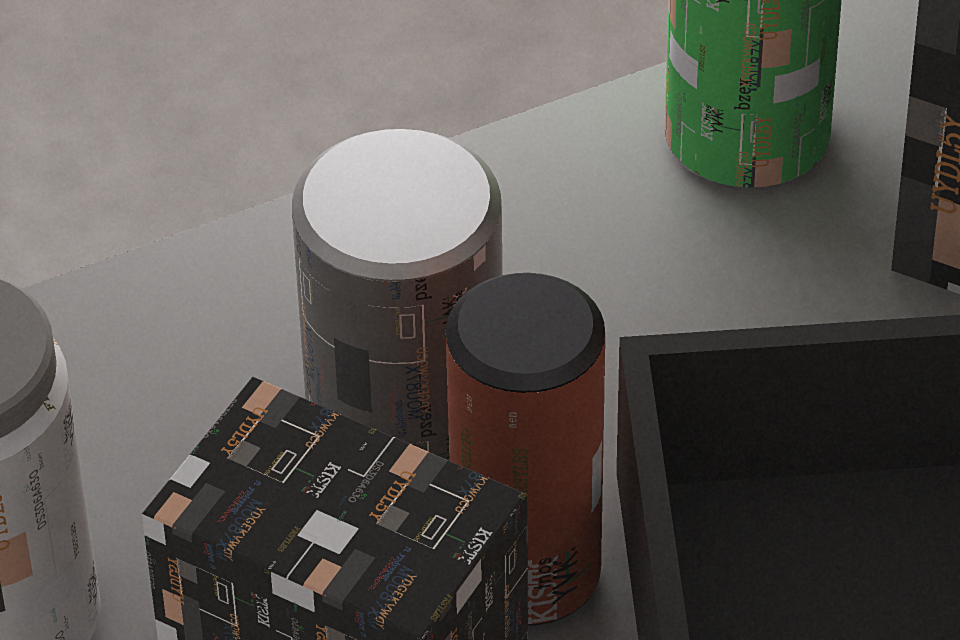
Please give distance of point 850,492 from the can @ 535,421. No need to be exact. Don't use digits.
seventeen centimetres

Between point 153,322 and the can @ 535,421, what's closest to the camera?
the can @ 535,421

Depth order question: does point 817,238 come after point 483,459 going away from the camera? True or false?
true

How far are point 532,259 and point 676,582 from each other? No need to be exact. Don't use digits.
twenty-four centimetres

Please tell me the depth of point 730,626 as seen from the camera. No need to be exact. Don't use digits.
one hundred twenty-nine centimetres

